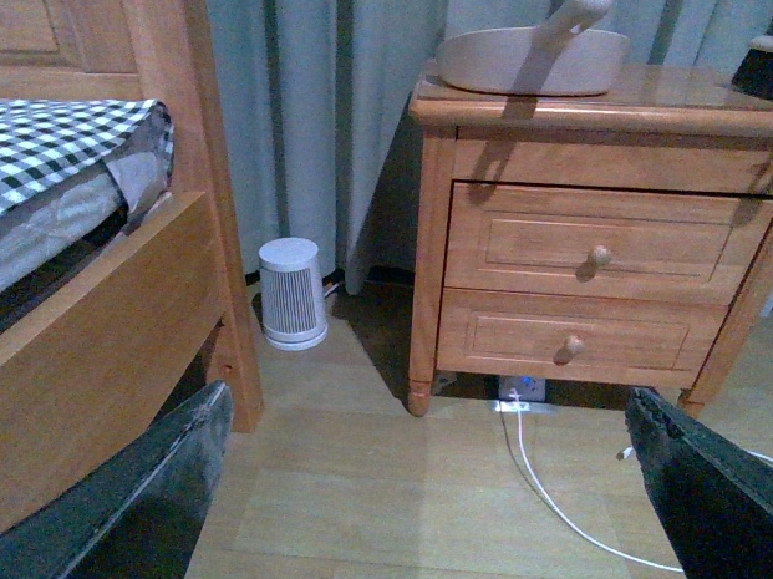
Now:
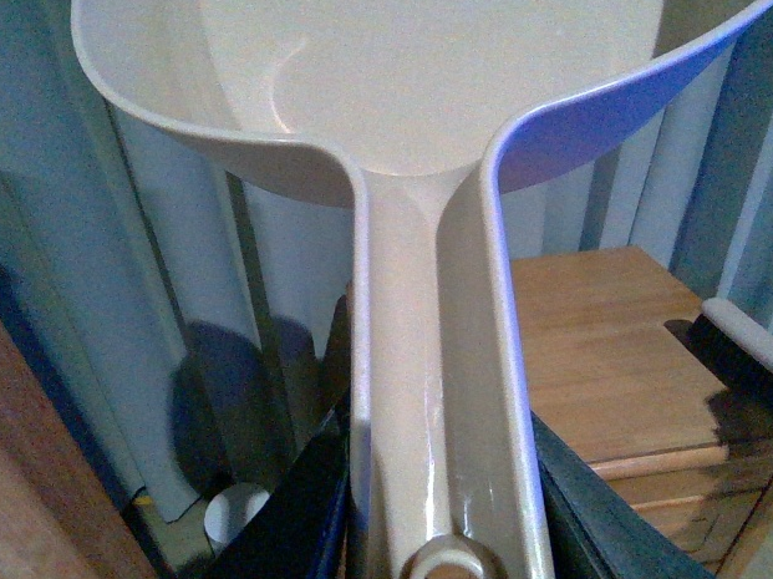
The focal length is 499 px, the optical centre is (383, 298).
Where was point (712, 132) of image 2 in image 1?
out of view
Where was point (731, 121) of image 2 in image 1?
out of view
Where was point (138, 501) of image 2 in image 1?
hidden
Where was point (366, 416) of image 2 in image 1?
moved
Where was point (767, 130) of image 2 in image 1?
out of view
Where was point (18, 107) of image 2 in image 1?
out of view
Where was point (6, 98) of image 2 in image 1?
out of view
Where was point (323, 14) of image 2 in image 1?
out of view
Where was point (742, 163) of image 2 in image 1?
out of view
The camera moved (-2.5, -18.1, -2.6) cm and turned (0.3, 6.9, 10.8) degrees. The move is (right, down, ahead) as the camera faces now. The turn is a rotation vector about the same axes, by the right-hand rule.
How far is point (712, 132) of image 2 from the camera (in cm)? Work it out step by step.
In image 1: out of view, so can't triangulate
Estimated depth: about 74.9 cm
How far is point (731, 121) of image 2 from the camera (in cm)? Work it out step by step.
In image 1: out of view, so can't triangulate
Estimated depth: about 71.9 cm
